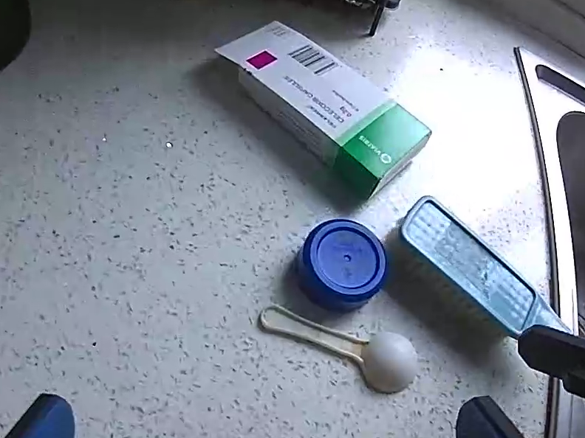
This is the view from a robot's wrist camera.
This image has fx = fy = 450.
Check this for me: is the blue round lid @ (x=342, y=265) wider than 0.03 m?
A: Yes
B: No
A

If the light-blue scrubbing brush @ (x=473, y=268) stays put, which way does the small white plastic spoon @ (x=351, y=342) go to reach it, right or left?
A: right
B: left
A

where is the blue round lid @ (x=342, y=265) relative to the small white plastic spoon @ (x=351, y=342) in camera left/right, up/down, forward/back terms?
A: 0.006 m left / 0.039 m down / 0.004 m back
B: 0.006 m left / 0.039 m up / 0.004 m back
B

